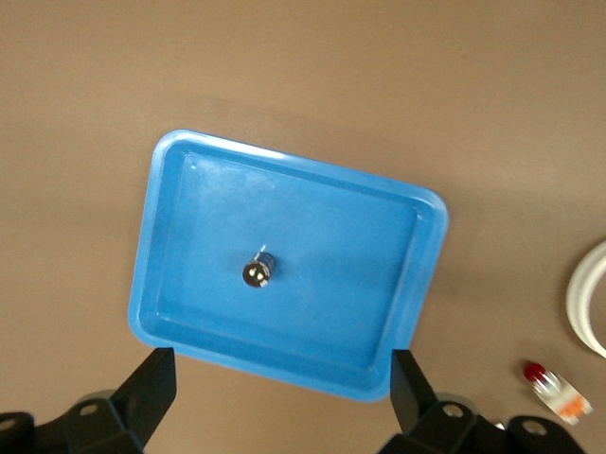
Where does the shiny blue rectangular tray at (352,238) sit, left or right, with respect to the gripper? Format: JSON
=> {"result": "right"}
Along the direction of approach, how far does the shiny blue rectangular tray lie ahead of the tips in centimeters? Format: JSON
=> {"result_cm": 27}
